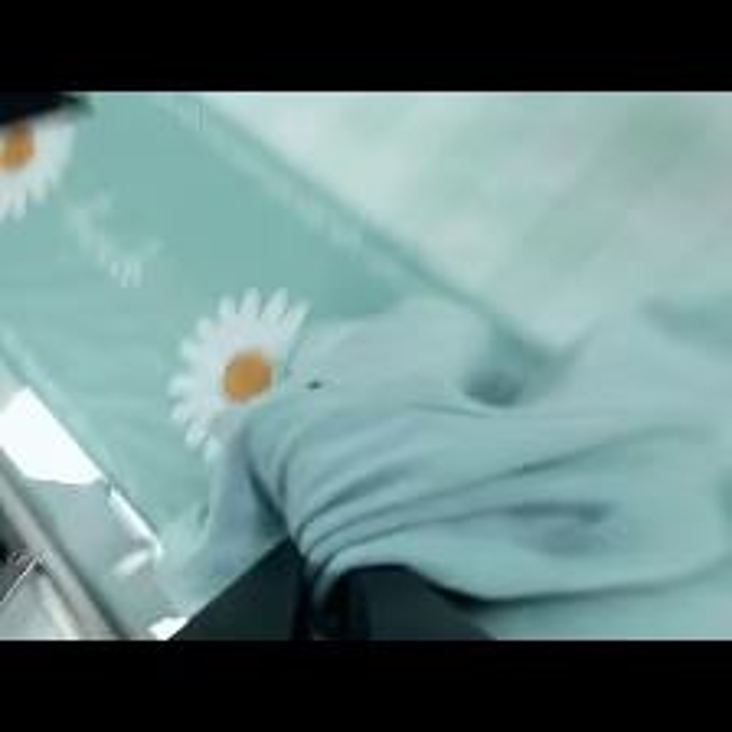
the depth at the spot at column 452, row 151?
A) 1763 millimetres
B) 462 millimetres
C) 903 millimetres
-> B
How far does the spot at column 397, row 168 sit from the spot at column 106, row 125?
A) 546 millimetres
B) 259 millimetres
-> B
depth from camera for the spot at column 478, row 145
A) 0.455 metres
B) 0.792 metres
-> A
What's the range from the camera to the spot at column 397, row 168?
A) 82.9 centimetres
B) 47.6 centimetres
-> B
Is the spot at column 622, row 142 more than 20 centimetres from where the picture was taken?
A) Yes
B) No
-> A
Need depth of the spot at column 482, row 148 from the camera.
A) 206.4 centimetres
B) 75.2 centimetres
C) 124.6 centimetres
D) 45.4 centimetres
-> D
